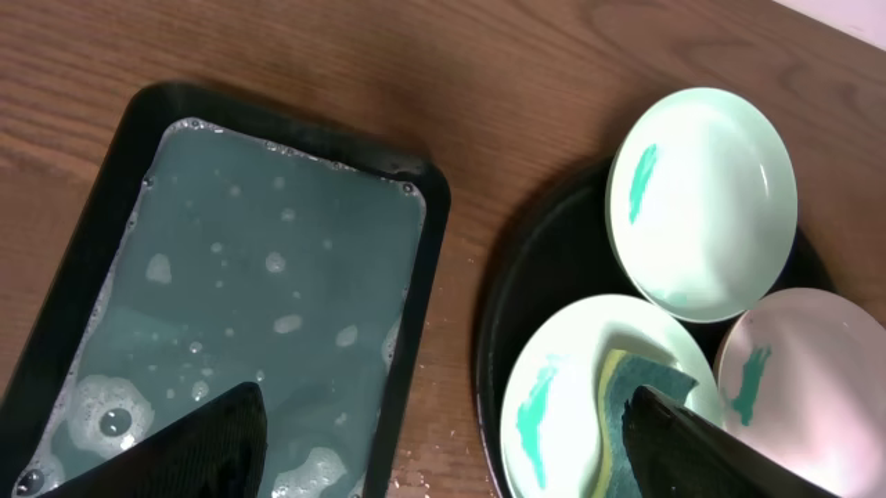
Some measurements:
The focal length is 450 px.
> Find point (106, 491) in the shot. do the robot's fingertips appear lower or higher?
Higher.
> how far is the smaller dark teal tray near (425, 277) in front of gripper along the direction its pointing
19.0 centimetres.
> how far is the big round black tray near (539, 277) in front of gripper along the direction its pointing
21.9 centimetres.
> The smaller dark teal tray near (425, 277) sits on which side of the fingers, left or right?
Left.
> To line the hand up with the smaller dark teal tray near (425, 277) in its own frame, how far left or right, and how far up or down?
1.4 centimetres to the left, then 7.6 centimetres down.
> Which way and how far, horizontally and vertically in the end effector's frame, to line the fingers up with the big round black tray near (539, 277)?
6.9 centimetres to the right, then 9.2 centimetres down.
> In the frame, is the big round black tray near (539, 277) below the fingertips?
No.
